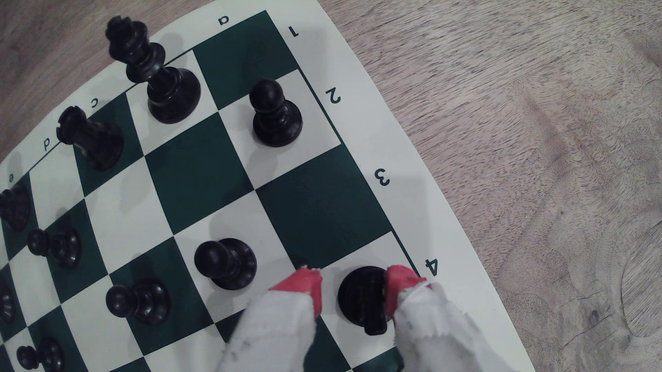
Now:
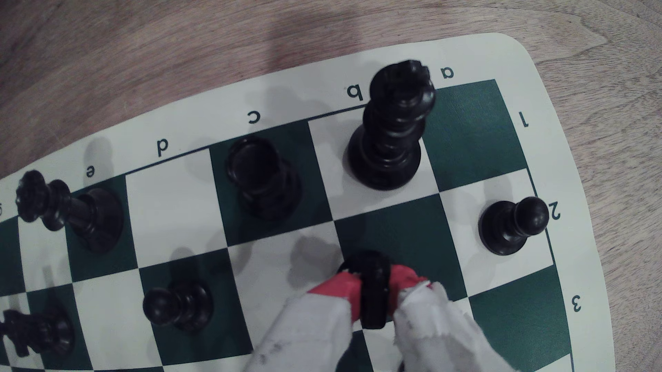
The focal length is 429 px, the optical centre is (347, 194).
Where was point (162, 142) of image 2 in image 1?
[46, 140]
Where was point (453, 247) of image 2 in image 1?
[235, 151]
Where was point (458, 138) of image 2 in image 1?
[232, 65]
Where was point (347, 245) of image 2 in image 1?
[155, 172]
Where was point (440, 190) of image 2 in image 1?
[219, 109]
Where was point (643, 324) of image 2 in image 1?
[505, 192]
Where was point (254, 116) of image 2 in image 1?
[95, 102]
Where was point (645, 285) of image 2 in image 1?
[490, 148]
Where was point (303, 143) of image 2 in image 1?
[123, 108]
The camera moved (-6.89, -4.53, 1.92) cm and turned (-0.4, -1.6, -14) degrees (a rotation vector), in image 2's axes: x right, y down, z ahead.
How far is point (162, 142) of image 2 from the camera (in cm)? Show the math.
Same point in image 1: (46, 140)
Lens distortion: too large to triangulate
Estimated depth ~ 14.7 cm
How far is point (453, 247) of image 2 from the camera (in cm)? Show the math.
Same point in image 1: (235, 151)
Lens distortion: small
Corrected for the turn = (235, 151) rotated by (0.4, 1.6, 14) degrees = (261, 124)
Shift in x = 261 - 453 = -192 px
Pixels from centre = 261 - 347 = -86 px
Depth = (focal length * move right - pixels from centre * move ahead) / shift = (429 * (-6.89) - (-86) * 1.92) / (-192) = (-2955.81 - (-165.12)) / (-192) = -2790.69 / (-192) = 14.5 cm
